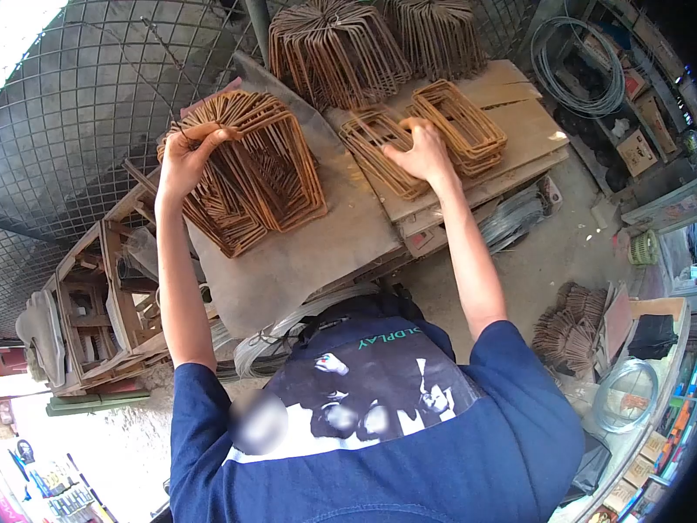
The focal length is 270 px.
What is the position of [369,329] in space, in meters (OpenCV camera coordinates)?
(0.031, 0.101, 0.389)

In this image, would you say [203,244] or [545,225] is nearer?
[203,244]

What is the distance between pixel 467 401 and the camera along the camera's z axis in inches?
7.36

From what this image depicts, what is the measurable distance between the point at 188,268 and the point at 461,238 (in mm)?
389

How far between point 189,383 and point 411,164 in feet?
1.44

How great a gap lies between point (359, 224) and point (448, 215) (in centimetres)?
16.1

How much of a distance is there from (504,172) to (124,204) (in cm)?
125.5

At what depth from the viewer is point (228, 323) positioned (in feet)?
1.54

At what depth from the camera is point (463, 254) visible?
0.38 metres

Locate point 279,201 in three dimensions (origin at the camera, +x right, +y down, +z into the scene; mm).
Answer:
(-126, -111, 473)

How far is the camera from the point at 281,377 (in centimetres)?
32.9

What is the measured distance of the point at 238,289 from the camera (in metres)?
0.47

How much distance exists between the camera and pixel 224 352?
4.876 feet

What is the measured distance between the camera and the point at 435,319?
142.1 cm

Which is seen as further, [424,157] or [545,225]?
[545,225]

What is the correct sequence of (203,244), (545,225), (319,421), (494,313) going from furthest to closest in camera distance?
(545,225), (203,244), (494,313), (319,421)

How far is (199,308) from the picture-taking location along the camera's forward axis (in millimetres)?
336

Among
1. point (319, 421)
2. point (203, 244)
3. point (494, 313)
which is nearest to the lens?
point (319, 421)

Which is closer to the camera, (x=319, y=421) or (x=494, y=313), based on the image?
(x=319, y=421)

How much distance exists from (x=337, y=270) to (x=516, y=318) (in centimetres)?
148.9

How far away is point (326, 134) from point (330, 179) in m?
0.10

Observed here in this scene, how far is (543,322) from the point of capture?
134.3cm

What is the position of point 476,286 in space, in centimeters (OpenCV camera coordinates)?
(19.2, 3.7, 36.9)
